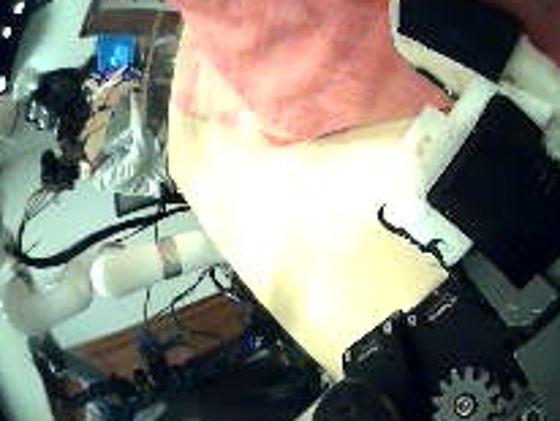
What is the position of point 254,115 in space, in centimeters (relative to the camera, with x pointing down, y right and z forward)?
(-12.1, -3.6, 25.3)

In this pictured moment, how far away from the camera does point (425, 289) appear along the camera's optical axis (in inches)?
4.80

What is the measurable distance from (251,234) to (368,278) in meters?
0.19

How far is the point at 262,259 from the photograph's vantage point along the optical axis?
0.30 m

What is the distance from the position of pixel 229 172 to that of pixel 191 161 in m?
0.22

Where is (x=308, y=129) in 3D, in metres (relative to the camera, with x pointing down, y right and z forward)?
(-0.077, 0.025, 0.185)

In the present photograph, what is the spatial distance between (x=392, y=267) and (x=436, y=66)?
0.15 metres

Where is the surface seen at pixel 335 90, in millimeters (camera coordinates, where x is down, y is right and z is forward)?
(-101, 43, 153)

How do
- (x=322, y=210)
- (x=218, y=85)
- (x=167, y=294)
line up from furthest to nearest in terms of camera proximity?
(x=167, y=294)
(x=218, y=85)
(x=322, y=210)

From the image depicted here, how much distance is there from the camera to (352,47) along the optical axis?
0.430 ft

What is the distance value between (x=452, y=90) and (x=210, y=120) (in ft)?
1.25

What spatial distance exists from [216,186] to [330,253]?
273 millimetres

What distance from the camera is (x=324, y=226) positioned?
19.3 cm

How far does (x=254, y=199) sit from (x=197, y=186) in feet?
0.85

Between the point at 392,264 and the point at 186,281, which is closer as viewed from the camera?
the point at 392,264

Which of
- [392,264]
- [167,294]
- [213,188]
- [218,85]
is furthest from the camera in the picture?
[167,294]

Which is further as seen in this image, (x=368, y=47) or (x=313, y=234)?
(x=313, y=234)

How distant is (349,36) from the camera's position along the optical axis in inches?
4.99

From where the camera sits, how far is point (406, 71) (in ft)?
0.35

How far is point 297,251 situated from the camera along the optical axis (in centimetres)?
23.2

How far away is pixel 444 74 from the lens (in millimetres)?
88

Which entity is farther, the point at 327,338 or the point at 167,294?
the point at 167,294

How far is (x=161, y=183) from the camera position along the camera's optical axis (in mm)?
1463
